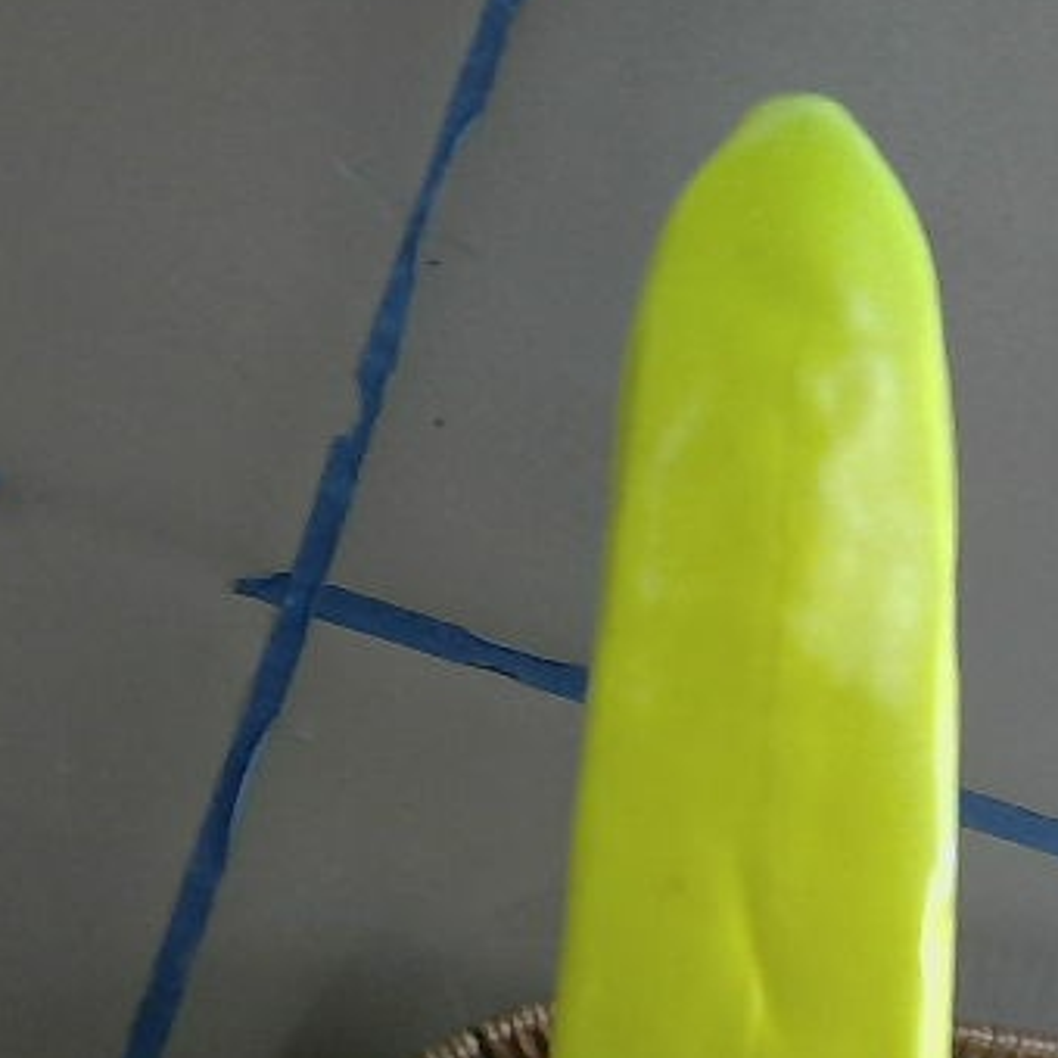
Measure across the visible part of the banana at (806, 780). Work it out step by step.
Actual span ≈ 3.0 cm
Opposite edges: (582, 768), (954, 789)
Apparent span = √((954 − 582)² + (789 − 768)²) = 373 px
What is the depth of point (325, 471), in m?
0.40
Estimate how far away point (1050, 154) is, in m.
0.41
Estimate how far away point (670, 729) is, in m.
0.11
